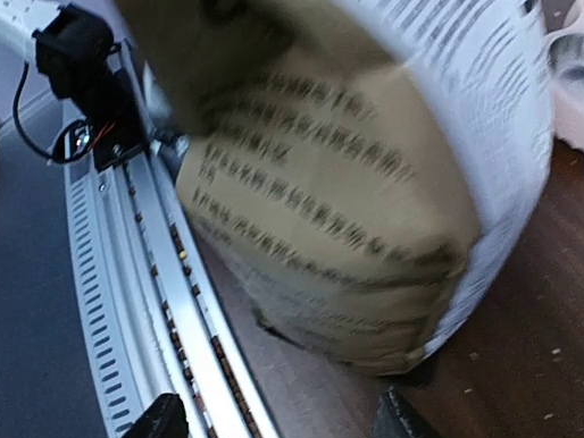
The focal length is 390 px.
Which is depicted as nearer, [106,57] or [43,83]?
[106,57]

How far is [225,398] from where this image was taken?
0.811ft

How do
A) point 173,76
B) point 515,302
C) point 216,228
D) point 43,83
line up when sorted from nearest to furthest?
point 173,76, point 216,228, point 515,302, point 43,83

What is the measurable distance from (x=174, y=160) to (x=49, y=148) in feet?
0.765

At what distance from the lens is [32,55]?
32.7cm

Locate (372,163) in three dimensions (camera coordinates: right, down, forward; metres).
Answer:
(0.021, -0.015, 0.101)

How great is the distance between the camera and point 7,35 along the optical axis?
312mm

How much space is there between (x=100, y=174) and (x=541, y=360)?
449 millimetres

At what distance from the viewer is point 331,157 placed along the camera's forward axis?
0.108 meters

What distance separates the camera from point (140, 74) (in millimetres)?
491

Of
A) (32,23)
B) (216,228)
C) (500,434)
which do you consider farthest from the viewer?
(32,23)

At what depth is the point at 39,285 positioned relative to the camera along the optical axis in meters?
0.335

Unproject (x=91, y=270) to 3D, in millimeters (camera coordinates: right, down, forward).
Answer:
(-189, 50, 330)

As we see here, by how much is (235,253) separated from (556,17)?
50.9 centimetres

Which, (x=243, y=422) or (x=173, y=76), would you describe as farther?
(x=243, y=422)

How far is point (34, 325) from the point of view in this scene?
0.311 metres

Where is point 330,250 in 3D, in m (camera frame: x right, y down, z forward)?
(0.011, 0.009, 0.114)

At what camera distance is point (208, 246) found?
31.6 cm

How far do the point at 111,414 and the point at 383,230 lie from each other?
268 mm

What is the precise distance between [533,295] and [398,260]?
7.71 inches

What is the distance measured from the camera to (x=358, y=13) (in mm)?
76

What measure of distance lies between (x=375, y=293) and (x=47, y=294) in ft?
1.124

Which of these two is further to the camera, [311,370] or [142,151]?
[142,151]
